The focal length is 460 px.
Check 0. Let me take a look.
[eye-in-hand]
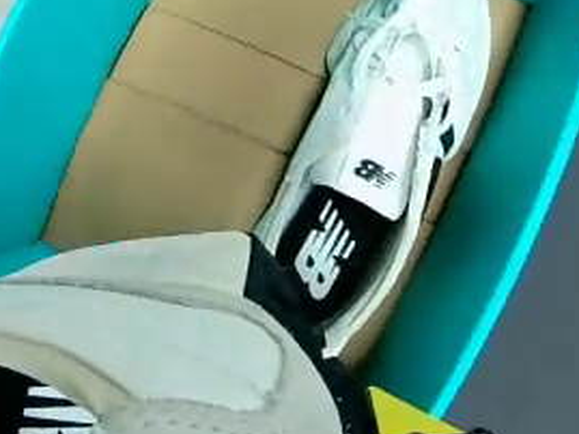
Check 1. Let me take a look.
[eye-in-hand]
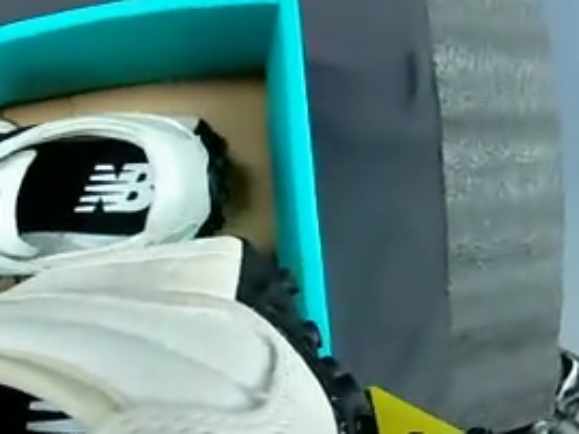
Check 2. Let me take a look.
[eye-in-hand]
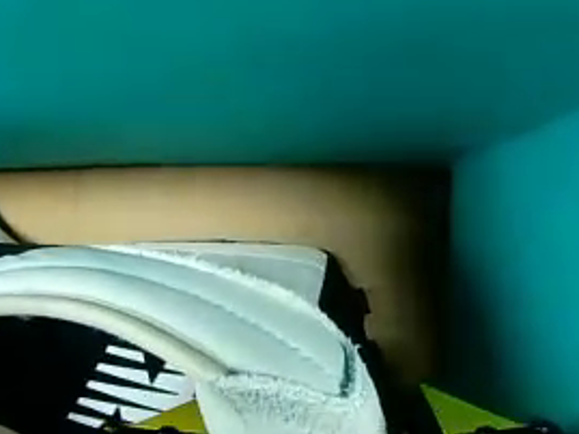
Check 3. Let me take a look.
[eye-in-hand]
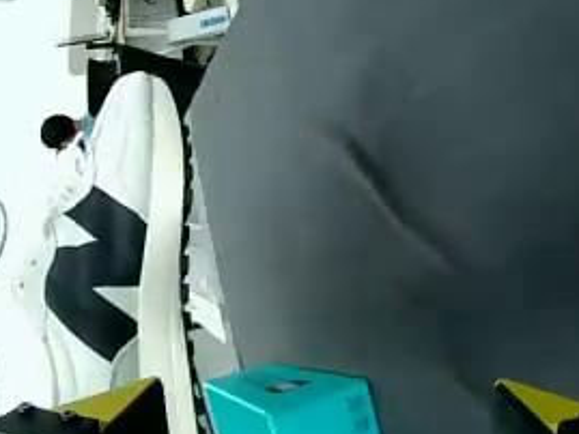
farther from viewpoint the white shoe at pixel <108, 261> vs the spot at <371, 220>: The spot at <371, 220>
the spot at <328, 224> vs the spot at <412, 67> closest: The spot at <412, 67>
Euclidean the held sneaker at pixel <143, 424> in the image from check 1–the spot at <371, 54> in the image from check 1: 31.8 cm
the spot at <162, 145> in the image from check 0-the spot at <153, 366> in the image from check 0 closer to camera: The spot at <153, 366> in the image from check 0
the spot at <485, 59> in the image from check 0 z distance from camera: 28.1 cm
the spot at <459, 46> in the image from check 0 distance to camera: 24.8 cm
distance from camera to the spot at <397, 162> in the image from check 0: 23.2 cm
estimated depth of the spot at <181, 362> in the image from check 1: 7.2 cm
